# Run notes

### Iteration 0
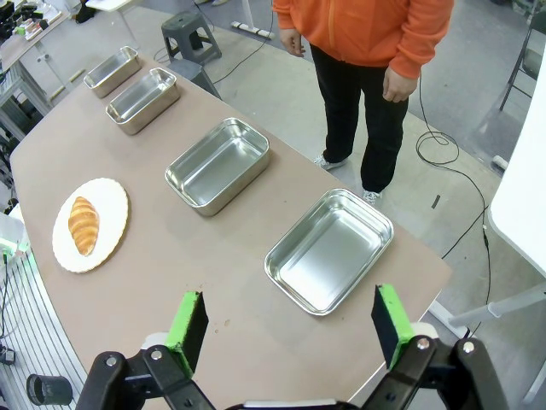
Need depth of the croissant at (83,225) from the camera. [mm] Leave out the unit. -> 551
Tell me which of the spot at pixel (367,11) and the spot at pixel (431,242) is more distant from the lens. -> spot at pixel (431,242)
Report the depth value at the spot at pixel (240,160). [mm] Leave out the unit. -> 605

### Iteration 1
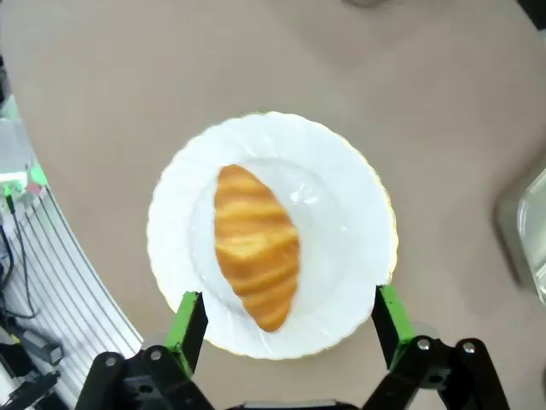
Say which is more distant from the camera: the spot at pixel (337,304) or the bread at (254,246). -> spot at pixel (337,304)
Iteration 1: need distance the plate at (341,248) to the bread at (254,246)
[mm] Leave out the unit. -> 80
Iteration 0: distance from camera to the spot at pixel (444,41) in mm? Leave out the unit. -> 2050
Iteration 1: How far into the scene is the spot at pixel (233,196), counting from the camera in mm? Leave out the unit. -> 242
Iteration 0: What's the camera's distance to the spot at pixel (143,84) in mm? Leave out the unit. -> 735
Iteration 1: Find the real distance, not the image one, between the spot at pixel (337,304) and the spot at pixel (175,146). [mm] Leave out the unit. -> 209
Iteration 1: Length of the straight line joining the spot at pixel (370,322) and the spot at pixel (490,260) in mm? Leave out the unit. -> 141
